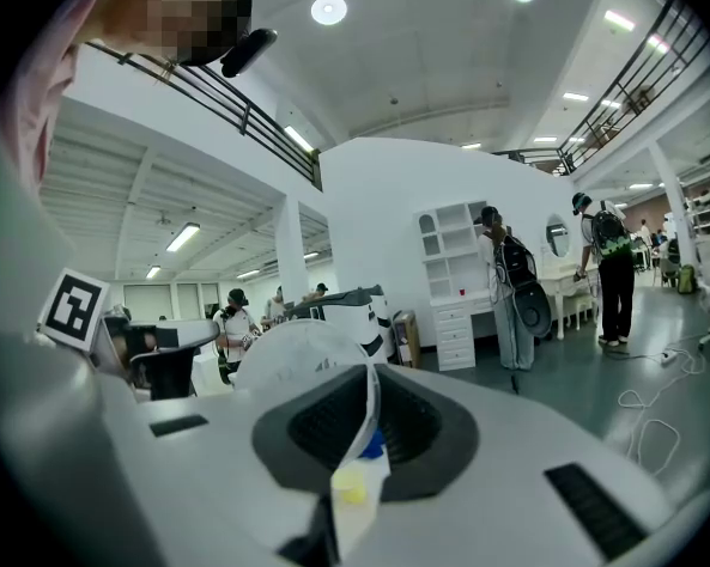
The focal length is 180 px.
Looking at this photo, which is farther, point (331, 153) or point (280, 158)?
point (331, 153)

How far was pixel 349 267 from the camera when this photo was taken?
2.62m

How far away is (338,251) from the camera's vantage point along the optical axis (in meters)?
2.69

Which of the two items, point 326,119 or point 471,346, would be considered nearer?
point 471,346

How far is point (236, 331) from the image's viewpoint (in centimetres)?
172.7

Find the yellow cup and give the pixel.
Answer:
[350, 487]

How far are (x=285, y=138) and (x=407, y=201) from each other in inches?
84.51

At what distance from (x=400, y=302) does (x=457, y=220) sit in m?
1.27

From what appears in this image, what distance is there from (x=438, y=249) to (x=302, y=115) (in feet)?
16.90

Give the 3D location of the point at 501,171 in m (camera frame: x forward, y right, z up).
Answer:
(1.730, 1.969, 1.525)

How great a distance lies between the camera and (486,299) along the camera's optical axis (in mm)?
1496

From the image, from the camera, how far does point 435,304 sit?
1.75 metres

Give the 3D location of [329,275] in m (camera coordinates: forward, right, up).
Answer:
(5.296, -0.743, 0.228)

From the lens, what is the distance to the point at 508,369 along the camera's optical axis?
4.230 ft

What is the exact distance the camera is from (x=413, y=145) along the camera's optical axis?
2175 mm

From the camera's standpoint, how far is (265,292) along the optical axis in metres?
5.46

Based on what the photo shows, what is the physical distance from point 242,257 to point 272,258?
833mm

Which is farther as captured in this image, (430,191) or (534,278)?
(430,191)
